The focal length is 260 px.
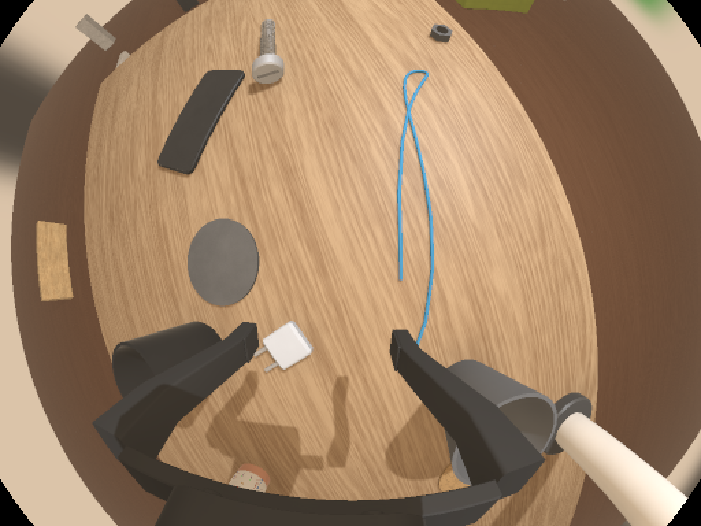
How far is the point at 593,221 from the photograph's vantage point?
76.7cm

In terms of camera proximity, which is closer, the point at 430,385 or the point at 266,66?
the point at 430,385

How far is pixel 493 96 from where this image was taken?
0.739ft

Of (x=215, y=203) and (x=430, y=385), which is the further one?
(x=215, y=203)

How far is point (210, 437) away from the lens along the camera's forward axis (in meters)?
0.246

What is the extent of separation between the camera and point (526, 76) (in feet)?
2.611

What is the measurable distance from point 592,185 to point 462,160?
3.824ft

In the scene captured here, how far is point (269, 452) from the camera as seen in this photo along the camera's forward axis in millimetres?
239

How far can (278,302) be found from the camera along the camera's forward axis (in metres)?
0.240

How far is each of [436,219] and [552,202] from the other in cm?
14.9

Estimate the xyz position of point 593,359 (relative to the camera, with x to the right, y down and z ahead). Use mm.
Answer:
(317, 126, 209)

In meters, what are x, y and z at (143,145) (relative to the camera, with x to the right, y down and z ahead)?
(-0.305, -0.172, 0.261)

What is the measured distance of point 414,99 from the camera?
0.229 m

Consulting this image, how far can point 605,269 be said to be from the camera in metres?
0.757

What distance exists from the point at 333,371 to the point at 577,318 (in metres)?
0.288

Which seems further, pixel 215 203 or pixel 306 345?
pixel 215 203

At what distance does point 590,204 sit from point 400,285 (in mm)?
1198
